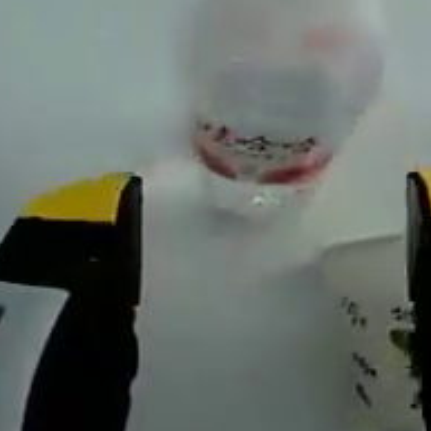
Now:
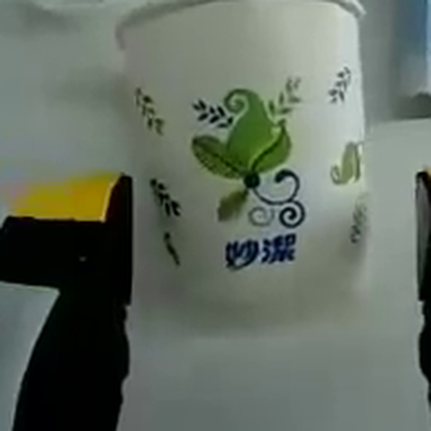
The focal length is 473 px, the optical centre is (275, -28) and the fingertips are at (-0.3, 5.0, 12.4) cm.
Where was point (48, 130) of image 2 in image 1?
[237, 315]
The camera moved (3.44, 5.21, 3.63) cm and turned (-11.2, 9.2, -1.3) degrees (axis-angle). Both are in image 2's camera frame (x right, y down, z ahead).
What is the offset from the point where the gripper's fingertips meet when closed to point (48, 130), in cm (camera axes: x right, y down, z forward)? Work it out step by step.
In image 1: (237, 315)
Lens distortion: too large to triangulate
Depth ≈ 14.0 cm
Right of the camera ≈ -7.7 cm
Down from the camera ≈ 5.3 cm
From the fingertips = (right, down, depth) − fingertips = (-7.7, 5.3, 14.0) − (-0.3, 5.0, 12.4) = (-7.4, 0.3, 1.6) cm
Between the fingers? no
